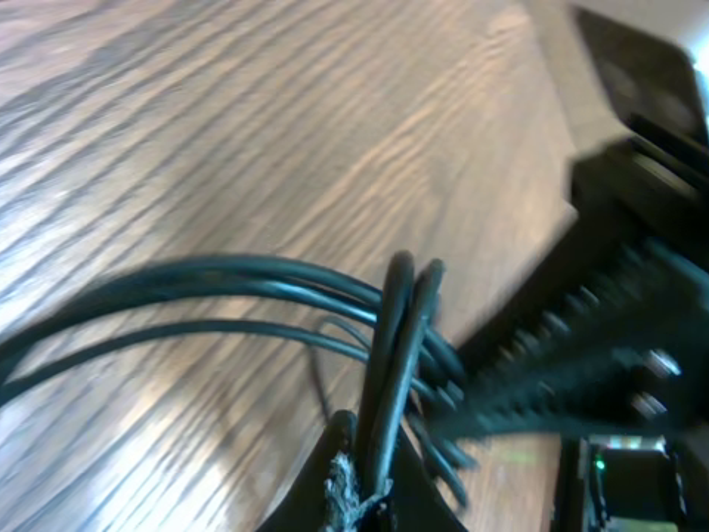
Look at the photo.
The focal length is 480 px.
Roughly how far is the spot at <603, 178> from the spot at <157, 441> in the actual scene? Report lengths in metres.
Answer: The distance is about 0.168m.
Depth to the spot at <519, 345>, please. Report lengths in metres.
Answer: It's roughly 0.128m from the lens.
closer one? the spot at <157, 441> / the spot at <245, 438>
Answer: The spot at <157, 441> is closest.
Who is nearer to the camera, the spot at <334, 96> or the spot at <545, 58>?
Answer: Going with the spot at <334, 96>.
Looking at this photo, what's the depth of the spot at <603, 178>? Report lengths in metres.
Answer: It's 0.141m away.
What is the direct line distance between the spot at <245, 438> and the spot at <545, 58>? Report lengths in metres.
Answer: About 0.771m apart.
Give me the range from the camera to the spot at <61, 217>. Report lengths in metres.
Answer: I'd estimate 0.155m.
